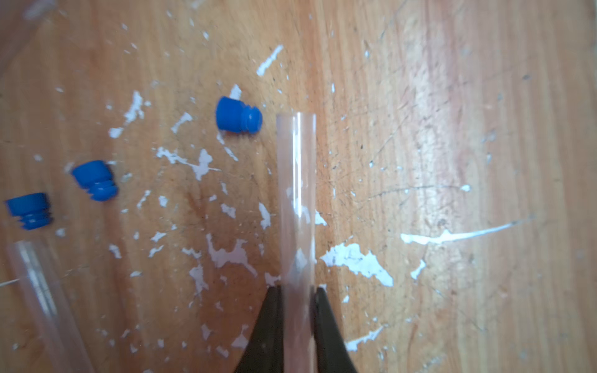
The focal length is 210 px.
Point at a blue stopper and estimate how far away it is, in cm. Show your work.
Pixel: (239, 118)
Edge pixels: (216, 111), (262, 122)
Apparent span = sqrt((262 - 216)**2 + (122 - 111)**2) = 47 px
Physical span ~ 2.3 cm
Distance from the camera = focal length * physical span / apparent span = 210 * 2.3 / 47 = 10.3 cm
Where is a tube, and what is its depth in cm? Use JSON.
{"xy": [295, 347], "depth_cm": 9.8}
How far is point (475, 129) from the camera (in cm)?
10.0
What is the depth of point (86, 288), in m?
0.144
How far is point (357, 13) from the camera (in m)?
0.105
